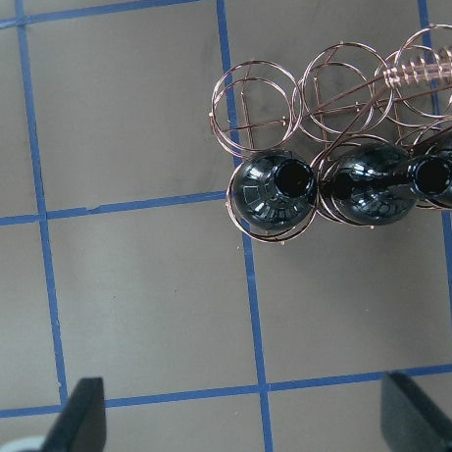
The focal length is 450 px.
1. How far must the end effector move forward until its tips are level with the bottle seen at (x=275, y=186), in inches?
About 5.6 in
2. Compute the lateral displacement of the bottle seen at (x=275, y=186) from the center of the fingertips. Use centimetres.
Right by 3.3 cm
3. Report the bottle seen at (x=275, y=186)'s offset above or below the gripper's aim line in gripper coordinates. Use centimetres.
Up by 6.5 cm
